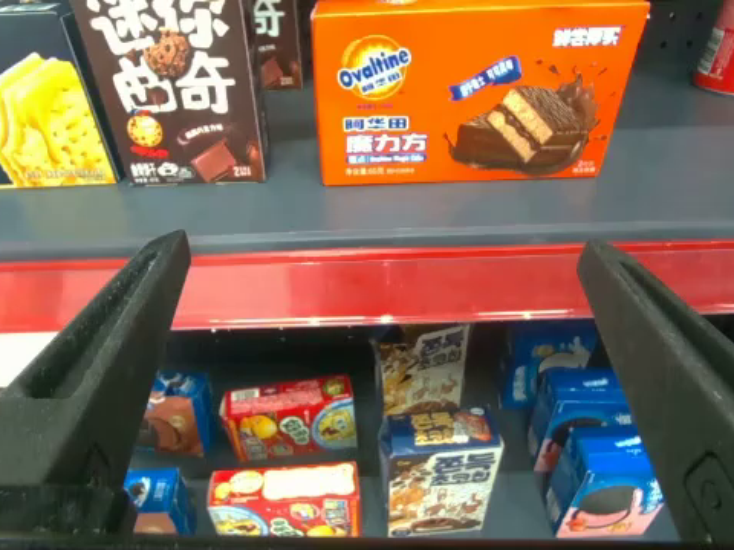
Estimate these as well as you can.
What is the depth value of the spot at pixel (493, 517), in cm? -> 51.6 cm
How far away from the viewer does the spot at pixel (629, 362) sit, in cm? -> 10.6 cm
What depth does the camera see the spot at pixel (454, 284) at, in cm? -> 26.7 cm
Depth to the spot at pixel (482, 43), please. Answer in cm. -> 26.4 cm
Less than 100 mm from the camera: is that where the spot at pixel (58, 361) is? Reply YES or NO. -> YES
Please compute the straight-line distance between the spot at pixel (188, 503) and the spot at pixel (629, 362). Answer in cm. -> 51.6 cm
